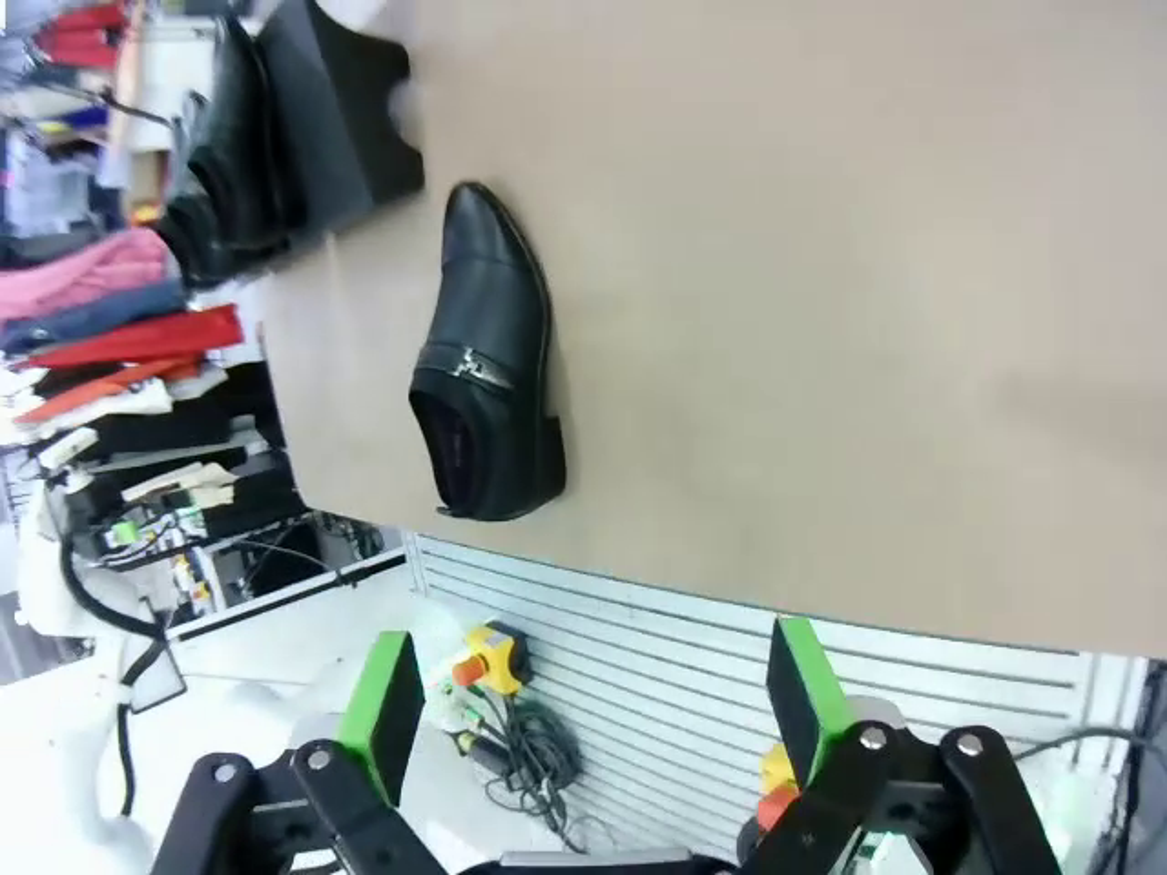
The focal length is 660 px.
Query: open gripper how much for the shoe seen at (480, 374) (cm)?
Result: I'd estimate 9.8 cm.
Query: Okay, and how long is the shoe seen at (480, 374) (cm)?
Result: Roughly 27.0 cm at its longest.
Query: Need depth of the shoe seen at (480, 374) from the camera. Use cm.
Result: About 48.0 cm from the camera.
